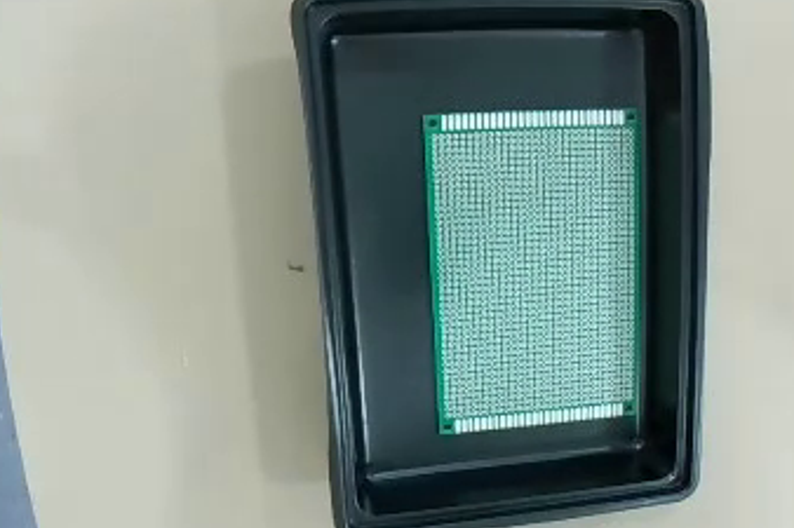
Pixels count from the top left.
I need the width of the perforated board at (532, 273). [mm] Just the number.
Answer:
80
